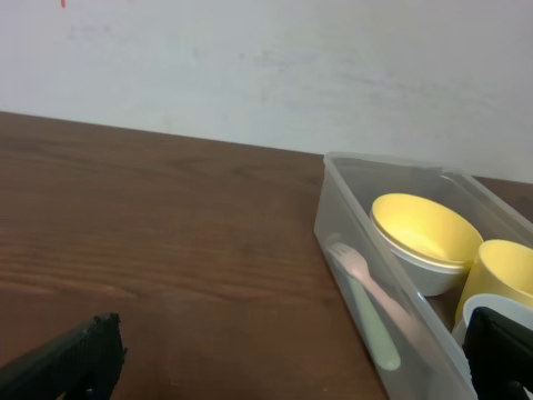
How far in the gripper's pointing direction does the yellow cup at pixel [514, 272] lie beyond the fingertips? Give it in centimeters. 19.6 cm
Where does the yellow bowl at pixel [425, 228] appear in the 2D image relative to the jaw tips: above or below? above
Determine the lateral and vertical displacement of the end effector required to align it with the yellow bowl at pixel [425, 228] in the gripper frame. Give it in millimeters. right by 164 mm, then down by 145 mm
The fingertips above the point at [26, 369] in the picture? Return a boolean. true
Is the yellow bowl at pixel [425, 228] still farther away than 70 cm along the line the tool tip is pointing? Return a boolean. false
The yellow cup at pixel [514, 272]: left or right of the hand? right
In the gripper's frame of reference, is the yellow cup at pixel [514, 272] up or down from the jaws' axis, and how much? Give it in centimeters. down by 13.2 cm
